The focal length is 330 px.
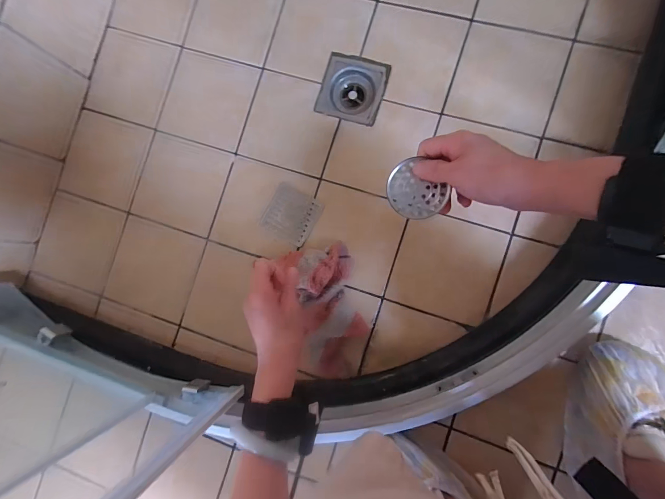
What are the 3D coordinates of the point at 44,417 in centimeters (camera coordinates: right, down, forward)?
(-47.2, 27.5, 54.4)

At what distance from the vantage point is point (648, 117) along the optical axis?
0.43 meters

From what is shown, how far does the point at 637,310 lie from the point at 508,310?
0.17m

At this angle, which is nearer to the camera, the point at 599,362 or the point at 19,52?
the point at 599,362

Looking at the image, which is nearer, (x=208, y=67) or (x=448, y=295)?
(x=448, y=295)

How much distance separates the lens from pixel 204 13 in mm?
562

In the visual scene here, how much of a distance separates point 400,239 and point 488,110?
9.33 inches

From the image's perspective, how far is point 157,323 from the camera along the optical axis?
0.54 metres

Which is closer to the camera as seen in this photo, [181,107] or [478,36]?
[478,36]

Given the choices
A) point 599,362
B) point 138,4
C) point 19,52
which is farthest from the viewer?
point 138,4

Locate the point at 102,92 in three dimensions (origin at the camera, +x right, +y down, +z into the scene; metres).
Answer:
(-0.397, -0.270, 0.573)

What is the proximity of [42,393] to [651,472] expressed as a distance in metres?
0.84

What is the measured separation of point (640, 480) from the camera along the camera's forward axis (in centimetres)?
37.3

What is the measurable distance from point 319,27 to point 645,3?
18.22 inches

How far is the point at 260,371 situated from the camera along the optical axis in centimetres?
34.1

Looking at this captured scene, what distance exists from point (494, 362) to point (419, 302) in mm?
131

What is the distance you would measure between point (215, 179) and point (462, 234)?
401 millimetres

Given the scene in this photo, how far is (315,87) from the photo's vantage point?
0.54 m

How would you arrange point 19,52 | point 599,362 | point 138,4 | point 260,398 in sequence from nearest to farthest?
point 260,398, point 599,362, point 19,52, point 138,4

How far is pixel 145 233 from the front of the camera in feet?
1.85

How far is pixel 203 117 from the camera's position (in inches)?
21.85

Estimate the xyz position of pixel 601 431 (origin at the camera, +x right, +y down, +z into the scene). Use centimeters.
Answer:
(33.2, 22.4, 41.0)

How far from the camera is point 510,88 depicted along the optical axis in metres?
0.50
